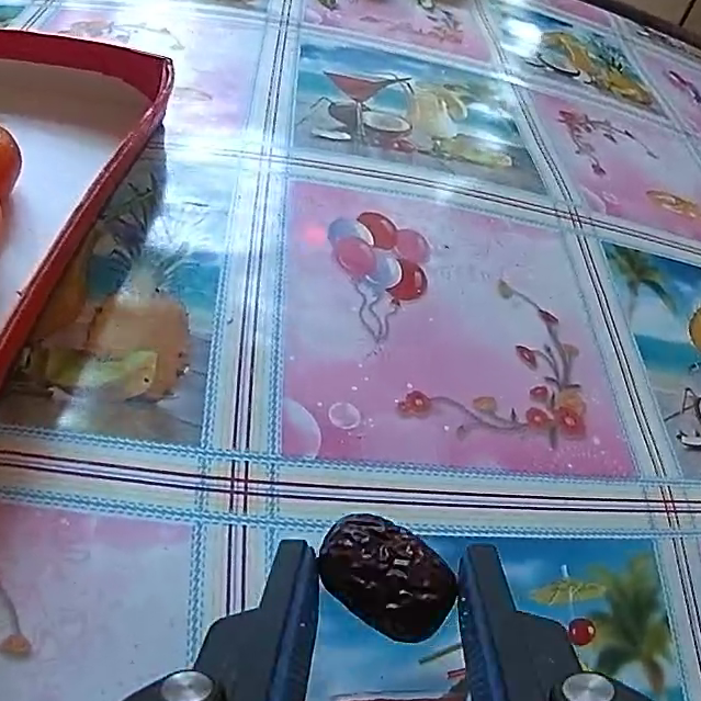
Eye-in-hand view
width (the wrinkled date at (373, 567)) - 2 centimetres
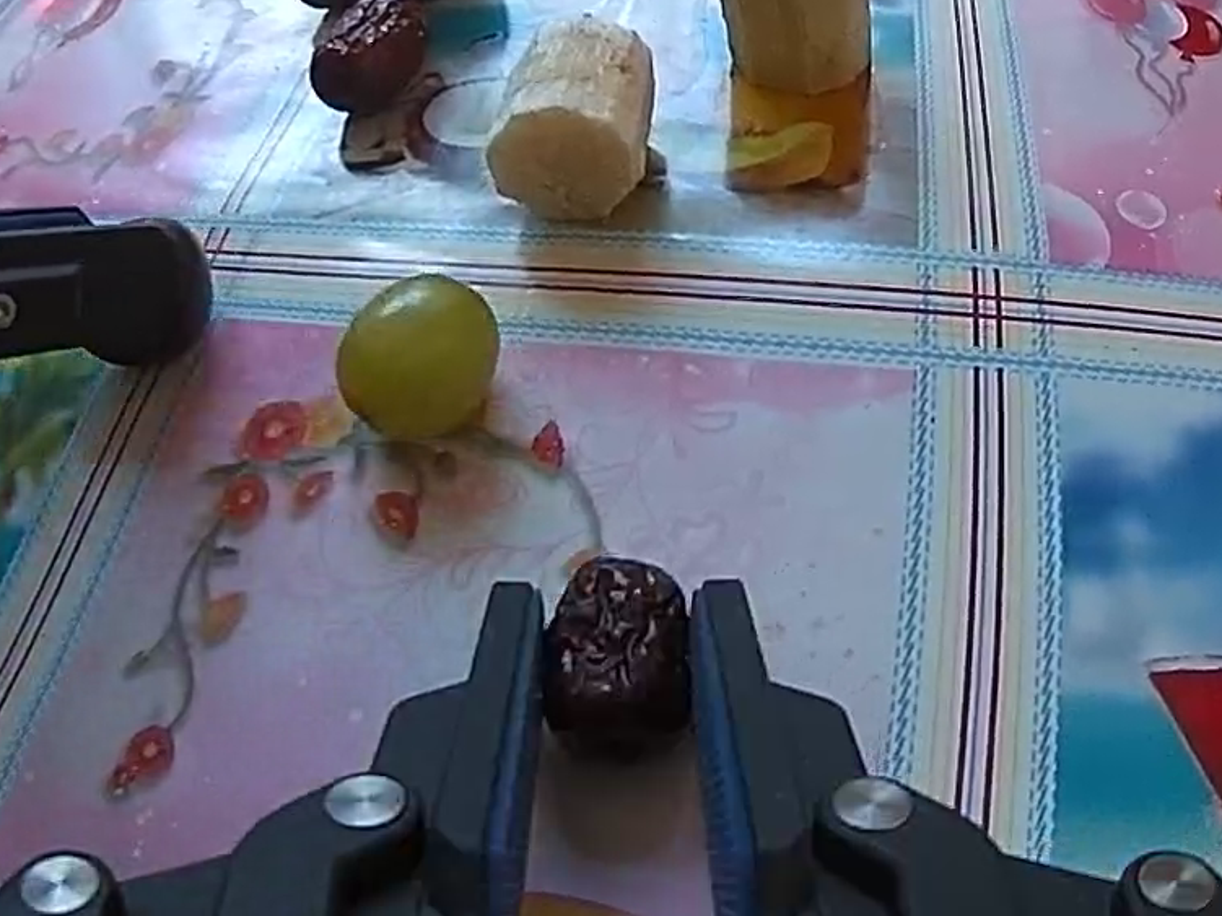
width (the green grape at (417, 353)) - 2 centimetres
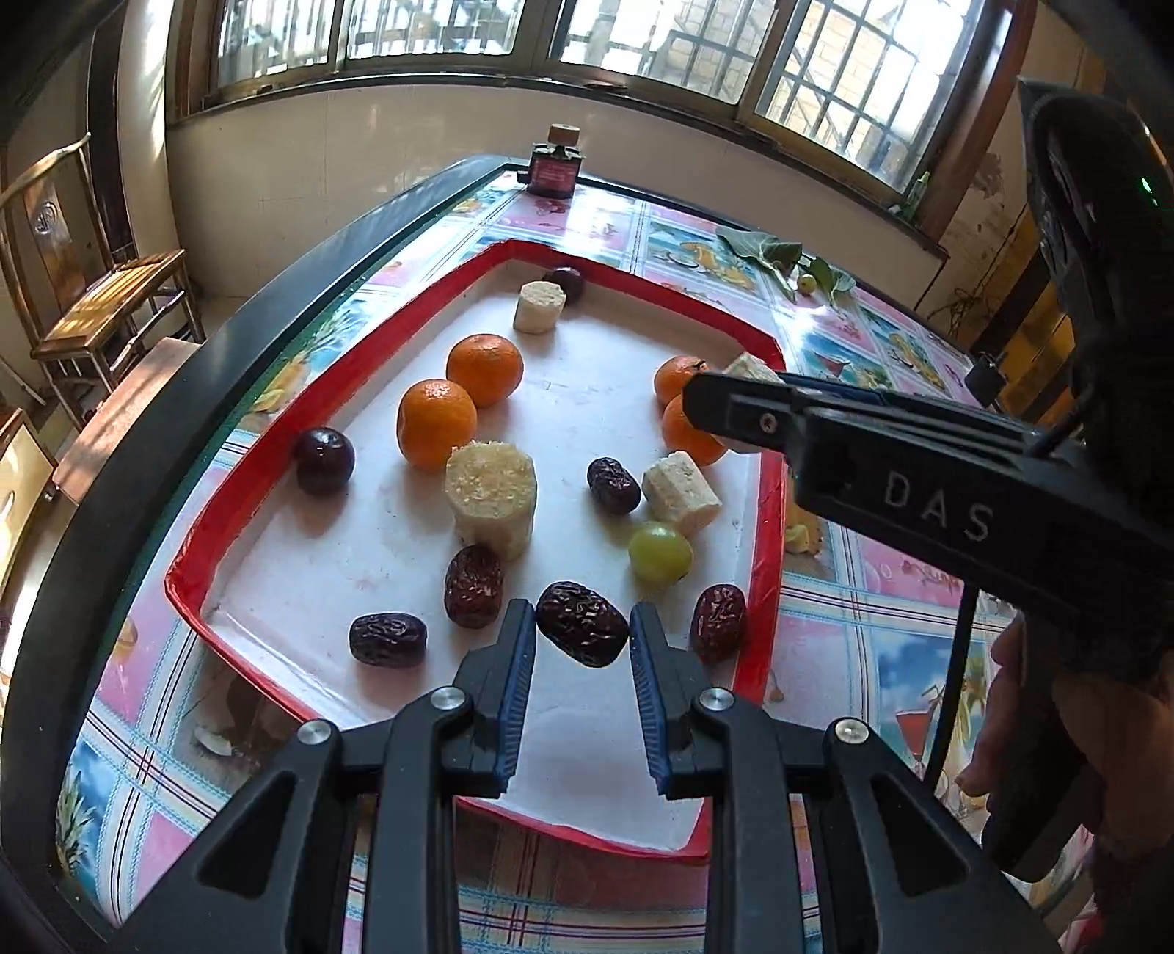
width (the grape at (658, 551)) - 2 centimetres
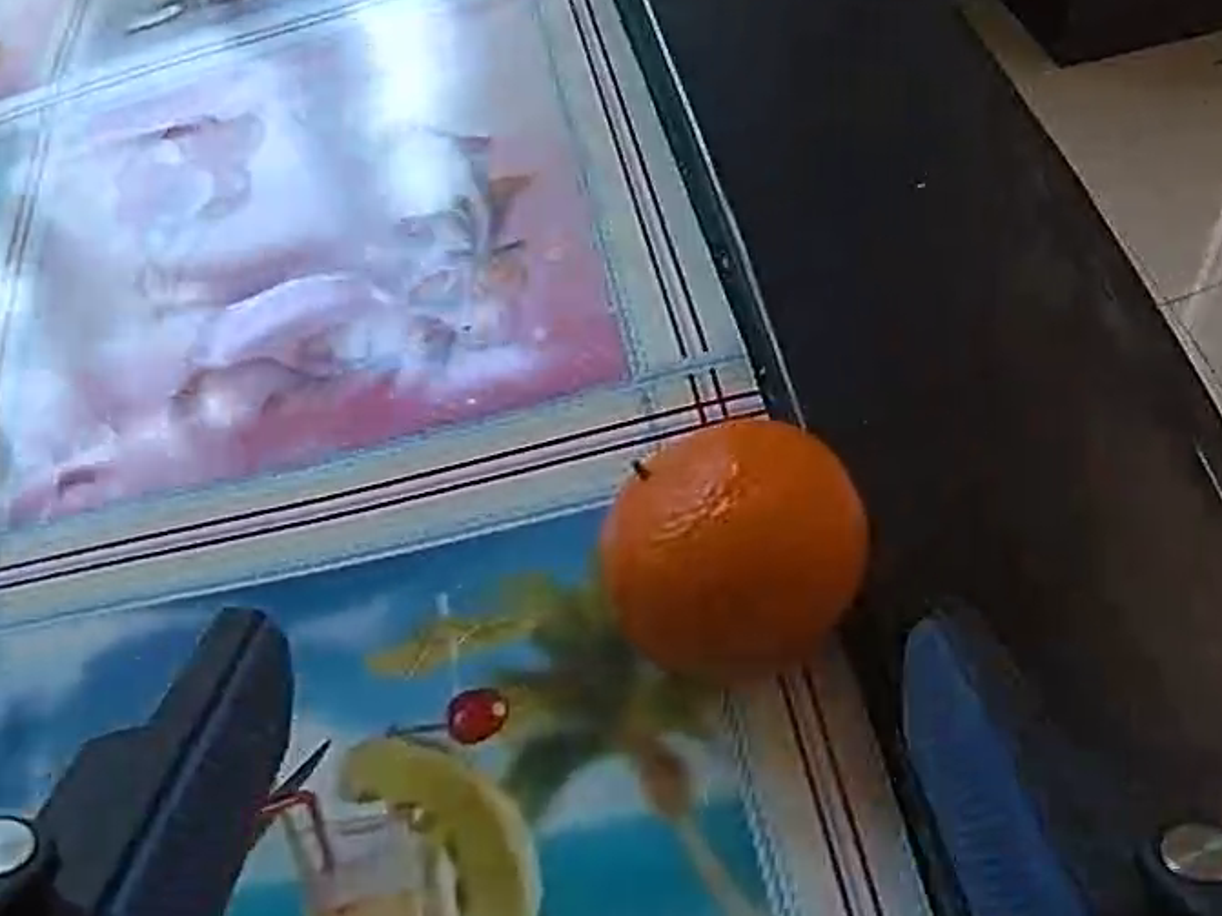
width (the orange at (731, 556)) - 3 centimetres
